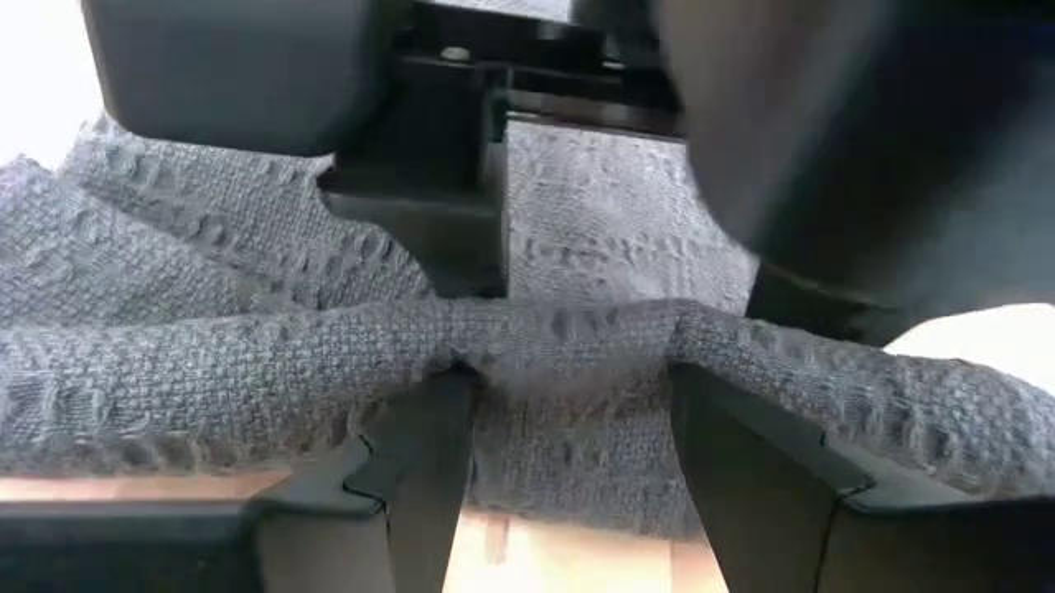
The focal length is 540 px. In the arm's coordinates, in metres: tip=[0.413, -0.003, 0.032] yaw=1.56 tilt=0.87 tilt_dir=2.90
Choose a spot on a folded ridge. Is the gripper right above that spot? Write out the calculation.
Folded ridge: pixel (561, 338)
Spot straight below the gripper: (579, 389)
Error right in the image ≈ -0.006 m
Error up in the image ≈ 0.008 m
Image right, in the arm's axes = (cos(yaw), sin(yaw)) = (cos(1.56), sin(1.56)) = (0.011, 1.000)
Image up, in the arm's axes = (-sin(yaw), cos(yaw)) = (-1.000, 0.011)
Move = error right * image right + error up * image up = -0.006 * (0.011, 1.000) + 0.008 * (-1.000, 0.011) = (-0.008, -0.006) m
Goal = tip + move = (0.413, -0.003) + (-0.008, -0.006) = (0.405, -0.009) m
Distance to move = sqrt((-0.008)^2 + (-0.006)^2) = 0.010 m
Lined up (within 0.02 m)? 0.010 < 0.02, so yes
